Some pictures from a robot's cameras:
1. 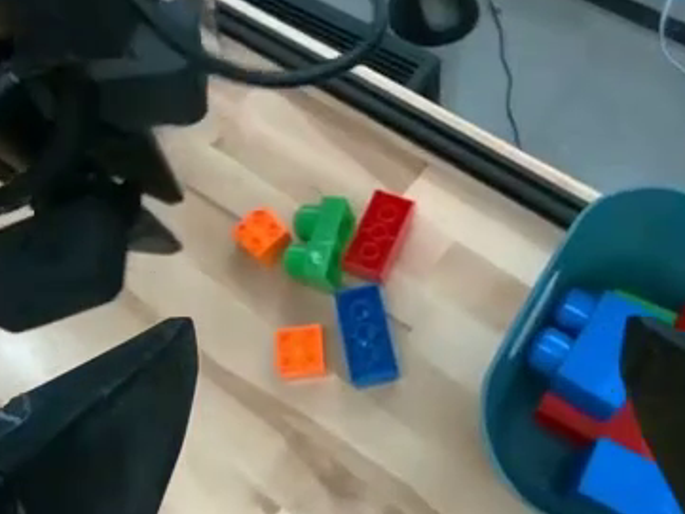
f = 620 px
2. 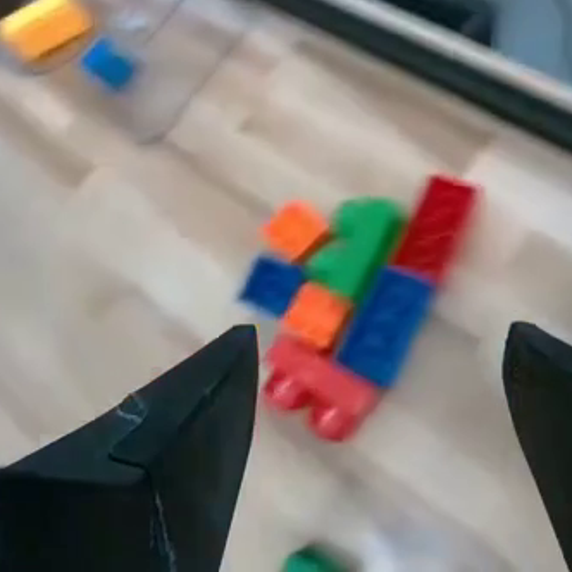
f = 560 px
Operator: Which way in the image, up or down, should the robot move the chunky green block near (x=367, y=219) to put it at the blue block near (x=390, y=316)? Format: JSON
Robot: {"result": "down"}
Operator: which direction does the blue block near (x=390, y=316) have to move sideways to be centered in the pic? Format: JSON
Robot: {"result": "left"}
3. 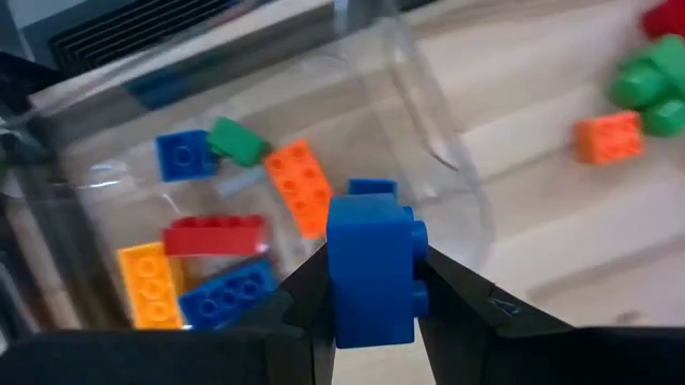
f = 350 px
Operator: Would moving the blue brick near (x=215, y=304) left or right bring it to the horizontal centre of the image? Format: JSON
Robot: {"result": "right"}
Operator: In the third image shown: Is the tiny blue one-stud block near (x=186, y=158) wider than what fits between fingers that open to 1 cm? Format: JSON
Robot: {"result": true}
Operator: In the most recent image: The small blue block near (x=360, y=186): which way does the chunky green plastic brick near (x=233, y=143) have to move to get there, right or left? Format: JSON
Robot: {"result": "right"}
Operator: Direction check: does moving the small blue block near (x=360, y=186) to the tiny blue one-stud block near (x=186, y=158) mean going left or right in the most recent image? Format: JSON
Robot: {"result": "left"}
